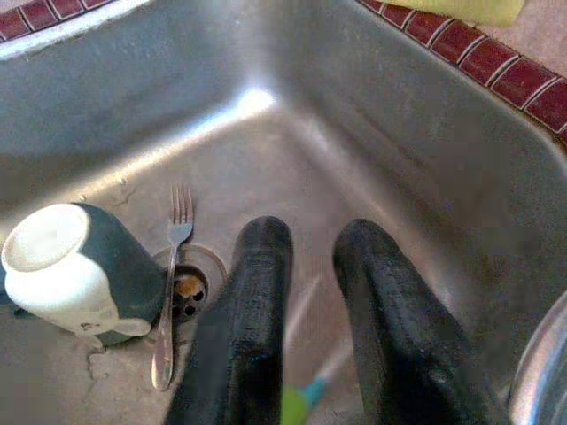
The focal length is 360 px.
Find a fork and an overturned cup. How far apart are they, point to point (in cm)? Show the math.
Fork: pixel (167, 292), depth ~ 29.3 cm
Overturned cup: pixel (66, 271), depth ~ 20.9 cm
Offset in the image plane ~ 4.5 cm
Depth offset = 29.3 - 20.9 = 8.4 cm
Total distance = sqrt(offset in the image plane**2 + depth offset**2) = sqrt(4.5**2 + 8.4**2) = 9.5 cm
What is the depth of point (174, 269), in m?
0.309
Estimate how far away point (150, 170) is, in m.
0.344
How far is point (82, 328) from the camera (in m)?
0.236
